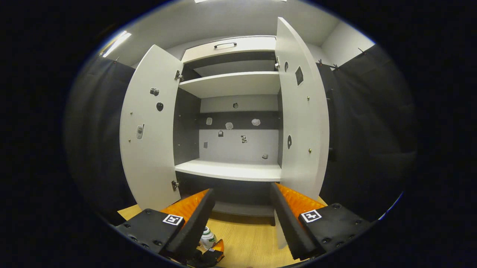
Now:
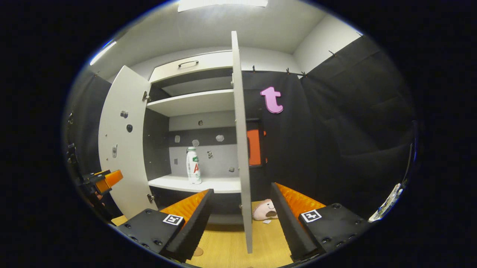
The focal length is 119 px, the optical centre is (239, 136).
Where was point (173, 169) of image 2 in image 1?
[201, 153]
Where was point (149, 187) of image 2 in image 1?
[175, 173]
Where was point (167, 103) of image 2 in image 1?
[202, 83]
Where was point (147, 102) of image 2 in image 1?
[180, 81]
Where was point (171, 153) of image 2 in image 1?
[201, 135]
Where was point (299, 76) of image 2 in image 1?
[332, 68]
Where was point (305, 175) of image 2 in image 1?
[332, 170]
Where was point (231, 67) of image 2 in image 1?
[272, 51]
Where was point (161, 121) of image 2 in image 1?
[192, 103]
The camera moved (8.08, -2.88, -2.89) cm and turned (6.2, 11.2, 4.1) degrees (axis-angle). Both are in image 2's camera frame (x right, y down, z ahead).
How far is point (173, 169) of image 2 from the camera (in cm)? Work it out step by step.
In image 1: (201, 153)
Lens distortion: too large to triangulate
Depth by eye ≈ 73.9 cm
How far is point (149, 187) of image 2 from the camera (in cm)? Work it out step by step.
In image 1: (175, 173)
Lens distortion: too large to triangulate
Depth by eye ≈ 44.4 cm
